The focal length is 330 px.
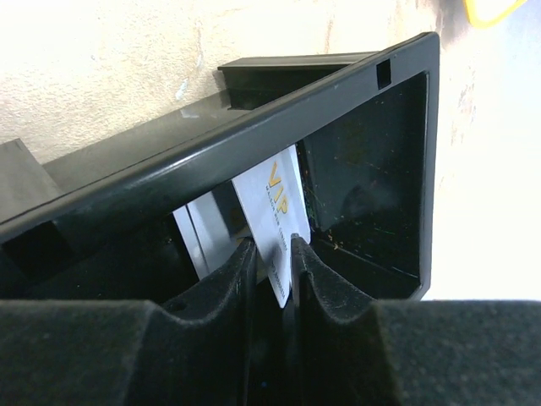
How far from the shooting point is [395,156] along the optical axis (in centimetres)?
13.6

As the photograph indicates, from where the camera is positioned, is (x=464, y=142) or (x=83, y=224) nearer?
(x=83, y=224)

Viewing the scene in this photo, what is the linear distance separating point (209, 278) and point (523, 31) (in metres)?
0.398

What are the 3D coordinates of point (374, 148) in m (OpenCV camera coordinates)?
(0.042, -0.025, 0.141)

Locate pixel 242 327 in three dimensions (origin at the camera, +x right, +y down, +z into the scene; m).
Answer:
(-0.011, 0.039, 0.108)

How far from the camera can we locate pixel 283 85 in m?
0.114

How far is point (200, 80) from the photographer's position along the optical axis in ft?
0.454

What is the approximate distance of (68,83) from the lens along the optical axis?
10.8 centimetres

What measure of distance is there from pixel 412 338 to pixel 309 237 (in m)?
0.167

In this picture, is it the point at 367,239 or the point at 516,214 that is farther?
the point at 516,214

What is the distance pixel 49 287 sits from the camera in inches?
4.63

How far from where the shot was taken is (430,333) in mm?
32

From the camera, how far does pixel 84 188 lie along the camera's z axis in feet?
0.164

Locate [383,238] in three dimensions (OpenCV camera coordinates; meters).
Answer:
(0.053, 0.015, 0.164)

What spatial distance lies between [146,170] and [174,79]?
0.091m

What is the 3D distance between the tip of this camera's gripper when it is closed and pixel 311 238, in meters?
0.058

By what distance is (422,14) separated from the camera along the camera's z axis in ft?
0.765

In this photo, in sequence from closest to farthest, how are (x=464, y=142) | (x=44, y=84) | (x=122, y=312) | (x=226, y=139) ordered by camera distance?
(x=122, y=312)
(x=226, y=139)
(x=44, y=84)
(x=464, y=142)

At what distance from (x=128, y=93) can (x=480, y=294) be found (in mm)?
518

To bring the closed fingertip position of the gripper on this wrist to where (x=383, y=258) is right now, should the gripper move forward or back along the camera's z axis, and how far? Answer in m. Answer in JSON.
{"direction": "forward", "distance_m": 0.021}

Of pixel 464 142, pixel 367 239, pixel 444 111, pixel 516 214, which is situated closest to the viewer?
pixel 367 239

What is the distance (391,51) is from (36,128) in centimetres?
11.2

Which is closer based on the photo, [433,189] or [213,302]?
[213,302]

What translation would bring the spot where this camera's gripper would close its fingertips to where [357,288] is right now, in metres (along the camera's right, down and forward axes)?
(0.042, 0.024, 0.016)

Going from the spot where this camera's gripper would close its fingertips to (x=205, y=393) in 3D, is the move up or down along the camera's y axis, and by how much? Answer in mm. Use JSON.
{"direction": "down", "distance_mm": 23}

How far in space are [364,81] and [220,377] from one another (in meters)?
0.079

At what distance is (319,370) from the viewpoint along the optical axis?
2.99 inches
